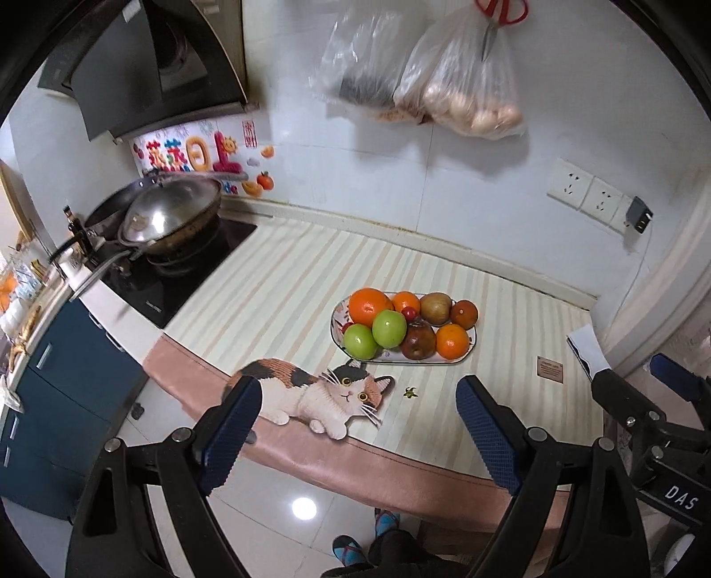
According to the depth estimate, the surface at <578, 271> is 20.4 inches from the camera.
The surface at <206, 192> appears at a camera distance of 22.7 inches.
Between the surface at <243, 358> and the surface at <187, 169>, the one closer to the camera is the surface at <243, 358>.
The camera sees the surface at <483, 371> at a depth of 18.3 inches.
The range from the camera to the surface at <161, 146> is 27.9 inches.
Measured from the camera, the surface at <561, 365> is 18.2 inches away.
